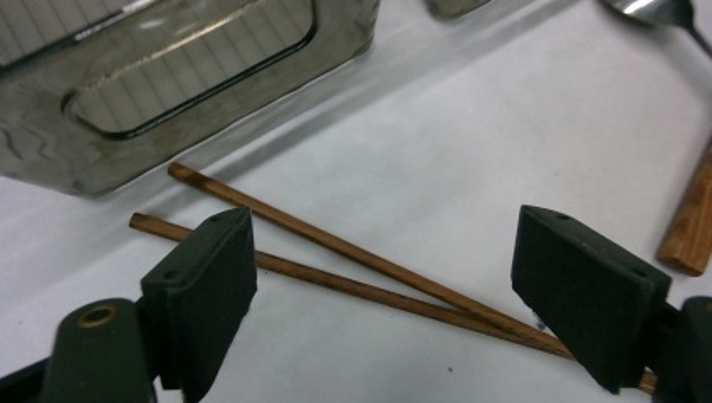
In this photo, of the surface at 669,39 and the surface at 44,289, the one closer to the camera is the surface at 44,289.
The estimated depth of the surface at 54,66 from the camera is 8.9 centimetres.
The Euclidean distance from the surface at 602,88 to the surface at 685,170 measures 5.6 centimetres.
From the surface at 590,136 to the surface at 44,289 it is 25.1 centimetres.
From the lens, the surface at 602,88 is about 18.1 centimetres away.
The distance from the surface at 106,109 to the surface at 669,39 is 27.7 centimetres.
